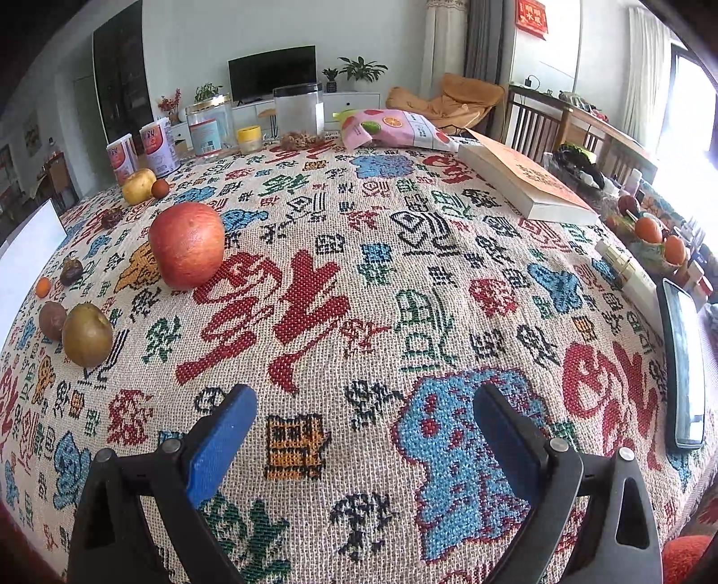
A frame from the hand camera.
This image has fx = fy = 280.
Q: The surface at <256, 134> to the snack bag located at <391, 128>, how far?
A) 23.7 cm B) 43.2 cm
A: A) 23.7 cm
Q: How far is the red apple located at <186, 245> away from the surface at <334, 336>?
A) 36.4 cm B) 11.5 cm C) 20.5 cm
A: B) 11.5 cm
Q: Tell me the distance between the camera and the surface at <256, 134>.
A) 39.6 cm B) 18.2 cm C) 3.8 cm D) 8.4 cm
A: A) 39.6 cm
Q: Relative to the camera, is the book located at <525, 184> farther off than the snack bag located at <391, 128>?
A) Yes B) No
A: B) No
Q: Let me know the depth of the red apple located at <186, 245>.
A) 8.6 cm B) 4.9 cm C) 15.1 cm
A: C) 15.1 cm
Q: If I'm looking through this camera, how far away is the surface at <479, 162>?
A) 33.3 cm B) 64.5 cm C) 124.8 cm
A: A) 33.3 cm
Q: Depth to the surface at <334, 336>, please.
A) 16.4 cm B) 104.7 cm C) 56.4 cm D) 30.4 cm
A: A) 16.4 cm
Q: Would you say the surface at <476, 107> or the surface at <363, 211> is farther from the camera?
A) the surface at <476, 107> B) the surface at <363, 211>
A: A) the surface at <476, 107>
